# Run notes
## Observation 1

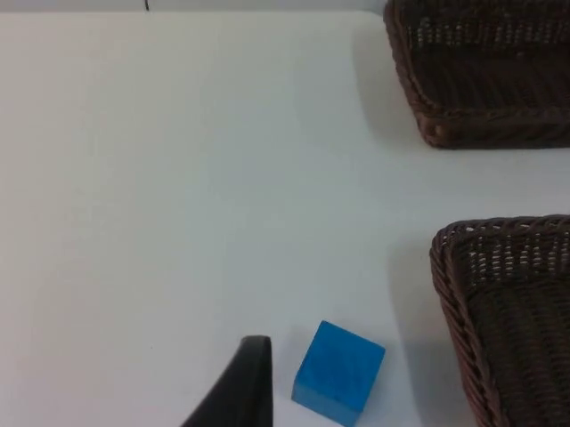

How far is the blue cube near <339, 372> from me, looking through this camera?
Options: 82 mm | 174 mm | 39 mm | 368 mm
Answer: 368 mm
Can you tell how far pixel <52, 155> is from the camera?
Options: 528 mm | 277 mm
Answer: 528 mm
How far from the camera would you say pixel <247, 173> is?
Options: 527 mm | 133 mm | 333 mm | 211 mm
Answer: 527 mm
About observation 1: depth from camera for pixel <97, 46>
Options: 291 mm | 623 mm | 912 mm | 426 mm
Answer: 623 mm
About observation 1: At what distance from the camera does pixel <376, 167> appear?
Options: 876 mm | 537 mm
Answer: 537 mm
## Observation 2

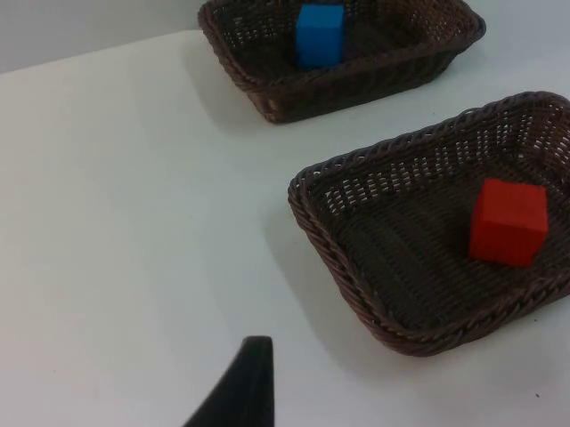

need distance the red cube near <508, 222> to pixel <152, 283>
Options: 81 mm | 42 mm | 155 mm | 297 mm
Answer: 297 mm
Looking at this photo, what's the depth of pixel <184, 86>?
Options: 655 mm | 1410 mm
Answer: 655 mm
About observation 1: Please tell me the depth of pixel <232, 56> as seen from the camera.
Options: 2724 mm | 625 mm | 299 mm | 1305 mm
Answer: 625 mm
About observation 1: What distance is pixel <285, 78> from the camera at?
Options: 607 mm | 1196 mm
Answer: 607 mm
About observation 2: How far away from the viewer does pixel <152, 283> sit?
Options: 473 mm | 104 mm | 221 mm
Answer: 473 mm
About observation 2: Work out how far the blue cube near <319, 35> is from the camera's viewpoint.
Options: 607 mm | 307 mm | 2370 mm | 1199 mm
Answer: 607 mm
